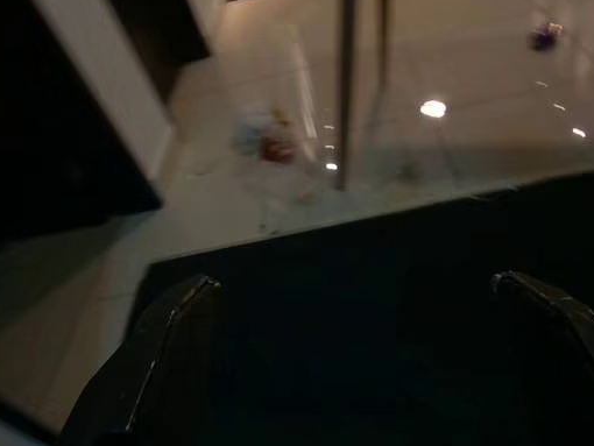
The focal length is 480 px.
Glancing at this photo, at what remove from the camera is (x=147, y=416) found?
71 millimetres

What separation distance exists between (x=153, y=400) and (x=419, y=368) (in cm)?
88.4

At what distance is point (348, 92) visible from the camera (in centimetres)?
111.9

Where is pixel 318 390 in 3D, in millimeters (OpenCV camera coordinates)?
(42, 320, 904)

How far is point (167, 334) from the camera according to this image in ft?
0.27

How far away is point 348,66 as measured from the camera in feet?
3.55

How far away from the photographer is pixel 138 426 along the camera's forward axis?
0.07 metres

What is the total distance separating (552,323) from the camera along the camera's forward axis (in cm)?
8.0

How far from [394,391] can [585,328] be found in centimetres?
85.9

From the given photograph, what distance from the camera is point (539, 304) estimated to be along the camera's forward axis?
0.281 ft

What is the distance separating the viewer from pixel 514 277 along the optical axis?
0.349 ft

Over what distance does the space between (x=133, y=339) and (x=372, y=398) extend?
863 mm

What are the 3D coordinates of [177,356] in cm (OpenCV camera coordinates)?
(-2.0, 2.3, 8.3)

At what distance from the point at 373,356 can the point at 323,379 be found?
0.11m

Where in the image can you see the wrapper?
(267, 142)
